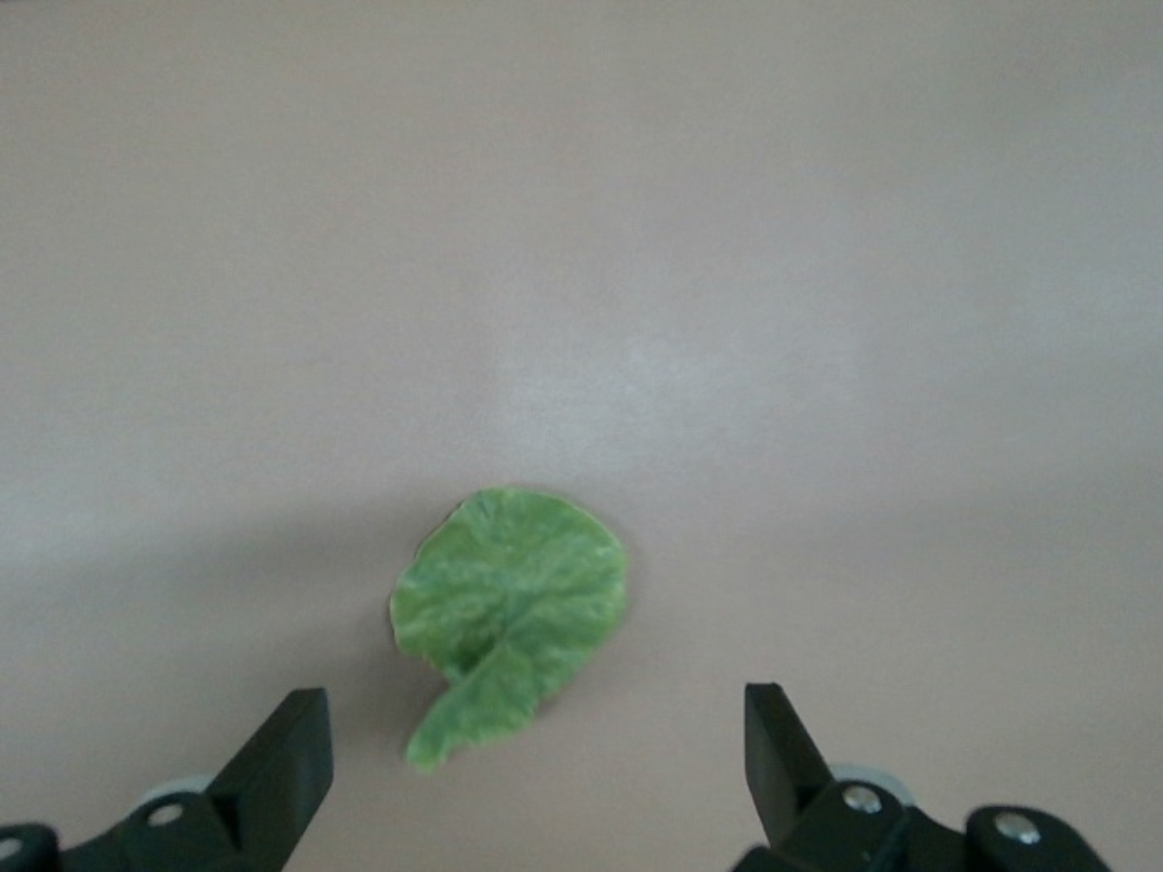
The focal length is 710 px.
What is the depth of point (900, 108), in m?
0.384
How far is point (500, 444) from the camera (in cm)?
35.8
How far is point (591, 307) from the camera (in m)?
0.365
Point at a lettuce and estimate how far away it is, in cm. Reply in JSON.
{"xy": [509, 625], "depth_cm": 35.6}
